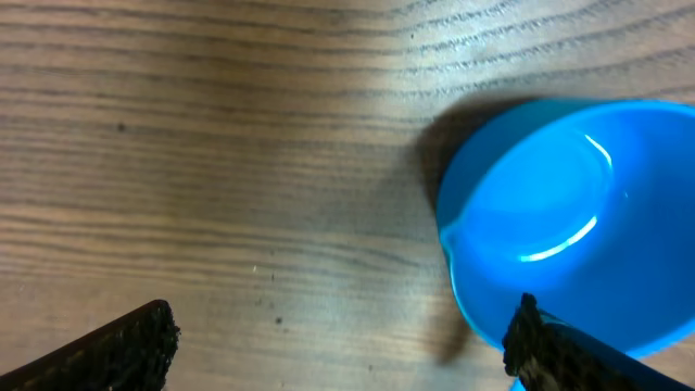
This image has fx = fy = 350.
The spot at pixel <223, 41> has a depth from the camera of 0.131 meters.
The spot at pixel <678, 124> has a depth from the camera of 0.096 meters.
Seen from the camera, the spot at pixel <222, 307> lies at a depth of 0.176 meters.
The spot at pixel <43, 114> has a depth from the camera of 0.145 meters.
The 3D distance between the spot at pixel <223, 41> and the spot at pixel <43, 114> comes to 0.084 meters.
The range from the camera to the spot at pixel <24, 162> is 0.153 meters.
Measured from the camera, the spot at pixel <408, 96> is 0.134 meters away.
